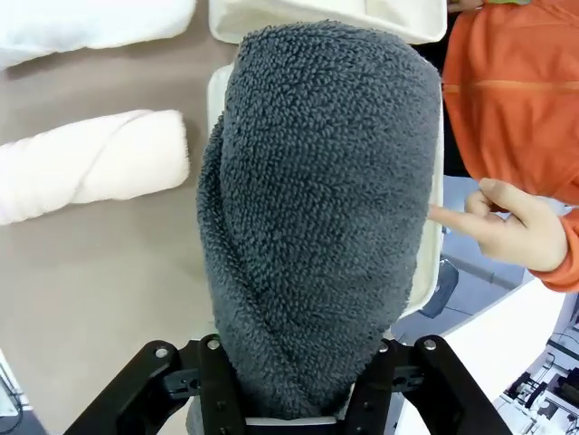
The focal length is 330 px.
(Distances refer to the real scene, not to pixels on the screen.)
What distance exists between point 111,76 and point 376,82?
12.14 inches

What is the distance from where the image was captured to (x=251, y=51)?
82 millimetres

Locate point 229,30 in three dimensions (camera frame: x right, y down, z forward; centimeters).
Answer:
(-6.3, -19.9, 29.5)

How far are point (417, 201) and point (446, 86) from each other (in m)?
0.599

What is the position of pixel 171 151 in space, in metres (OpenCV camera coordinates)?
(-0.102, -0.062, 0.264)

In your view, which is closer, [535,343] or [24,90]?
[24,90]

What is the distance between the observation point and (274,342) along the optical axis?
0.094 meters

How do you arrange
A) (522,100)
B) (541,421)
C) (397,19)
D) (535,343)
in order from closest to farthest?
(397,19) → (522,100) → (535,343) → (541,421)

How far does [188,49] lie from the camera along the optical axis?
1.004 feet

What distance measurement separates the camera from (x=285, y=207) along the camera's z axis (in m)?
0.088

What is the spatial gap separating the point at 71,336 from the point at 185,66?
334 mm

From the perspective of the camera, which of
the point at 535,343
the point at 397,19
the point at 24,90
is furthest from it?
the point at 535,343

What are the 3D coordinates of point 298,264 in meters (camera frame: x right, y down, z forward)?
(0.002, 0.011, 0.091)

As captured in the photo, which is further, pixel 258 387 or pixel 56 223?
pixel 56 223

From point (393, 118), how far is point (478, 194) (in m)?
0.272

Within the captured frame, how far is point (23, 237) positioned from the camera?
268 mm

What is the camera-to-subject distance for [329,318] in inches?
3.75

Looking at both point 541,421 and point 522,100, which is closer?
point 522,100

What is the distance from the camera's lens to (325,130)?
0.265 ft

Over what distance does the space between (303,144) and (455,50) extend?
0.616 meters

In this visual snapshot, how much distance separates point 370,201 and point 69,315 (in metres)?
0.368

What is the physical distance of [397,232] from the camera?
96mm

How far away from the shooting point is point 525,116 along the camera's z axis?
42.1 centimetres
